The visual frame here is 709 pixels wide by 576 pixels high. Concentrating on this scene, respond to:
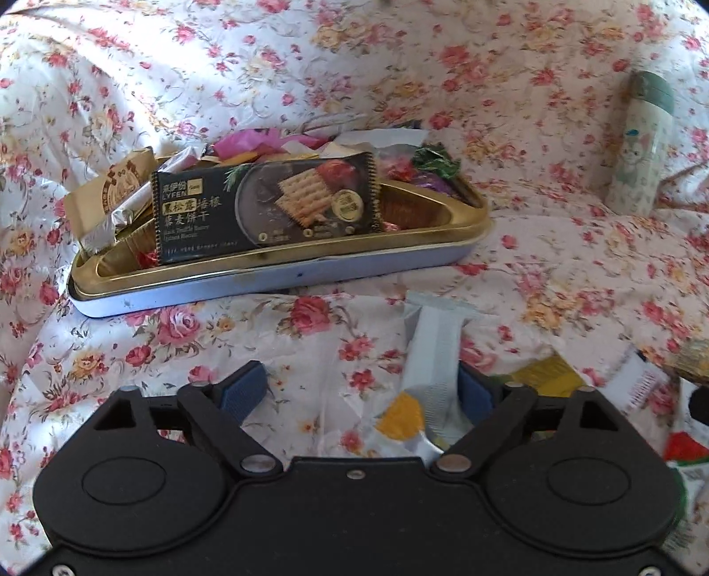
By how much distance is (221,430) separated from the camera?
69 millimetres

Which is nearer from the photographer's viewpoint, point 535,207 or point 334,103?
point 535,207

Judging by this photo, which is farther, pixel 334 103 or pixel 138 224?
pixel 334 103

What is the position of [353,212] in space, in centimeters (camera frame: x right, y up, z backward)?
(-0.2, 4.3, -18.6)

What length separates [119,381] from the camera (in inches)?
5.56

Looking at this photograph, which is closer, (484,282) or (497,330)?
(497,330)

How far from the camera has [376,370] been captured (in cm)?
15.9

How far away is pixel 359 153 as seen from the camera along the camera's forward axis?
189 millimetres

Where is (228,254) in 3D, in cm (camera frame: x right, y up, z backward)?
(-7.0, 1.8, -17.0)

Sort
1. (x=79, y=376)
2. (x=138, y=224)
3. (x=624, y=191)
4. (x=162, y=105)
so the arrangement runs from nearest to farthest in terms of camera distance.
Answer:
(x=79, y=376), (x=138, y=224), (x=162, y=105), (x=624, y=191)

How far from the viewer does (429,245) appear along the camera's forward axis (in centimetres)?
18.4

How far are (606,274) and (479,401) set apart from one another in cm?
19.1

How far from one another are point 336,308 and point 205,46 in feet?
0.929

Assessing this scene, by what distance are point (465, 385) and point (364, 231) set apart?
10.6cm

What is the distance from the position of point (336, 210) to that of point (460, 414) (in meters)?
0.124

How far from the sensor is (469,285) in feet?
0.639

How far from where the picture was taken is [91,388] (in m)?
0.134

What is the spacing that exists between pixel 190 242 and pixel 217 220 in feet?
0.064

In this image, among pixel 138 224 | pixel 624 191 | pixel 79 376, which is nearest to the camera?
pixel 79 376

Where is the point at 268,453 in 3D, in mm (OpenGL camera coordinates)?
(-19, -35, -62)

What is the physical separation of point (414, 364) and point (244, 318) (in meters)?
0.096

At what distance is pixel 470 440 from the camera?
0.066 m

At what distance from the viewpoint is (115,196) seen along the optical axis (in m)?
0.200
